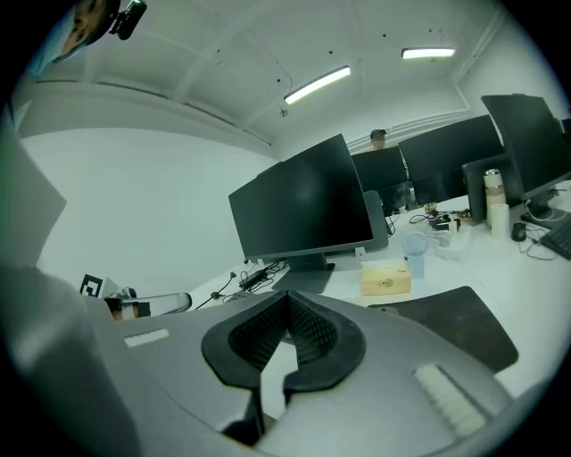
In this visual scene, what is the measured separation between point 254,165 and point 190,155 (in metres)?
1.281

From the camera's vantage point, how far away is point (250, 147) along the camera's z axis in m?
2.626

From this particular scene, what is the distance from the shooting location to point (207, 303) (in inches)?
18.98

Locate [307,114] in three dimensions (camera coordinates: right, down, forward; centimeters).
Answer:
(50.1, -267.8, 268.8)

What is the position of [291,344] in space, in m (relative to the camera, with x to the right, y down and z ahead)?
(0.010, 0.245, 0.224)

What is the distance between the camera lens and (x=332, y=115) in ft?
8.005

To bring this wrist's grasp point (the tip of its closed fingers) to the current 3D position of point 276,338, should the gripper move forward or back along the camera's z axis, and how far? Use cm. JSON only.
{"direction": "back", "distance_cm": 1.9}

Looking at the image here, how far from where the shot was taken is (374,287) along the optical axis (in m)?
0.276

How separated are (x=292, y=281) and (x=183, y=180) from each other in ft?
5.397

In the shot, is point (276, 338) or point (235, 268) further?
point (235, 268)

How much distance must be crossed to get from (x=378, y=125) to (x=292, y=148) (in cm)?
205.4

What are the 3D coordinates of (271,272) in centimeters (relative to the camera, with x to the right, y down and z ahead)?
(-7.4, 23.2, 64.4)

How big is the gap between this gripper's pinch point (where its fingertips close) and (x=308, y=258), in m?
0.424

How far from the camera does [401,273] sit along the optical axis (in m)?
0.243

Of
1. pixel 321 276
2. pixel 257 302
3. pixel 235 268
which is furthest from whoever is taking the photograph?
pixel 235 268

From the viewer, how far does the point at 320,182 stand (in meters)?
0.366

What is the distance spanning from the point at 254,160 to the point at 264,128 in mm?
1215

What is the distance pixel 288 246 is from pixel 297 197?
6.70 inches

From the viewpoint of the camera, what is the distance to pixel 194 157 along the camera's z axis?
58.96 inches

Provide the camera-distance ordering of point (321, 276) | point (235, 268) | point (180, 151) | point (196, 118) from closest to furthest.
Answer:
point (321, 276), point (235, 268), point (180, 151), point (196, 118)

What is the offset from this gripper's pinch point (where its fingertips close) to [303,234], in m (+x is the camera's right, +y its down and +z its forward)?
(0.062, -0.026, 0.317)

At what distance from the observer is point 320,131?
8.786 feet

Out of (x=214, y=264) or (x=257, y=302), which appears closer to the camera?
(x=257, y=302)

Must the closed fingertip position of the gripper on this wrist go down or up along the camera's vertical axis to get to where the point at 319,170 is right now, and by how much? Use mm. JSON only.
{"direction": "up", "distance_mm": 211}

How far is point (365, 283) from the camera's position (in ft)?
0.940

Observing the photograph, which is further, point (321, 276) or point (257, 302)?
point (321, 276)

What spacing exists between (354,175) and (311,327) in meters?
0.350
